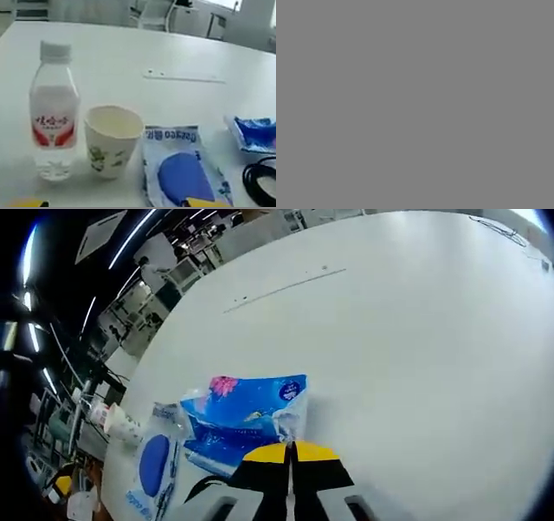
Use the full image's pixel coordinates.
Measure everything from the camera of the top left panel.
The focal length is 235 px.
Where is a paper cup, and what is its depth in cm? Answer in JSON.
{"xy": [113, 140], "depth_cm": 25.9}
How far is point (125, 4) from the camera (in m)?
1.258
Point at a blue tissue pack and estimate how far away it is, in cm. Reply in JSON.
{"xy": [257, 133], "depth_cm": 36.3}
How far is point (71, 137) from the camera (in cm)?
25.6
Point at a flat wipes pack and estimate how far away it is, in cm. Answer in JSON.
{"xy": [182, 180], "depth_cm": 30.2}
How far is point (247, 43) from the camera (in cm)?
178.5
